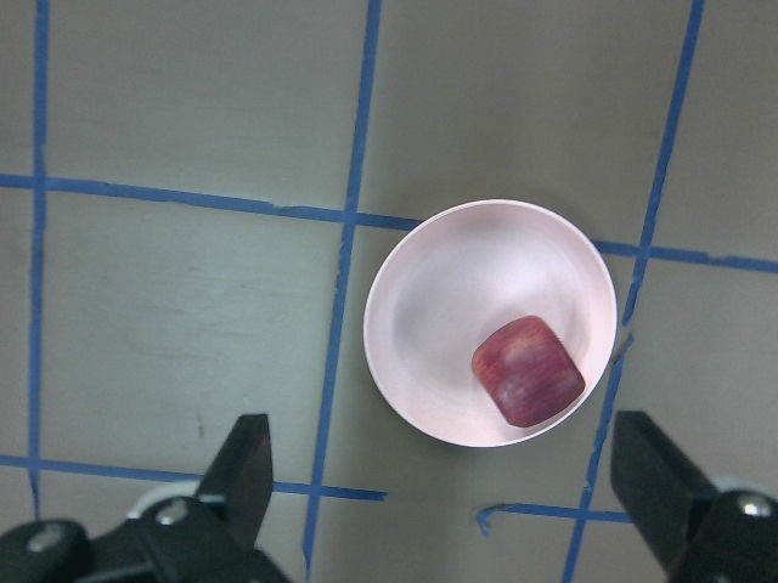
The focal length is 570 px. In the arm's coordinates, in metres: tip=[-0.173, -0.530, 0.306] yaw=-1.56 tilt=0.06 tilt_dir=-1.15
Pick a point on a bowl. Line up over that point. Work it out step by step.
Bowl: pixel (488, 264)
Going straight down, the gripper lands at: (402, 272)
Offset right in the picture ≈ 0.069 m
Offset up in the picture ≈ 0.003 m
Picture right, in the arm's axes = (cos(yaw), sin(yaw)) = (cos(-1.56), sin(-1.56)) = (0.011, -1.000)
Picture up, in the arm's axes = (-sin(yaw), cos(yaw)) = (1.000, 0.011)
Move = offset right × picture right + offset up × picture up = 0.069 × (0.011, -1.000) + 0.003 × (1.000, 0.011) = (0.004, -0.069) m
Target = tip + move = (-0.173, -0.530) + (0.004, -0.069) = (-0.169, -0.599) m
Length of the move = √(0.004² + (-0.069)²) = 0.069 m
Lined up already (within 0.02 m)? 0.069 ≥ 0.02, so no
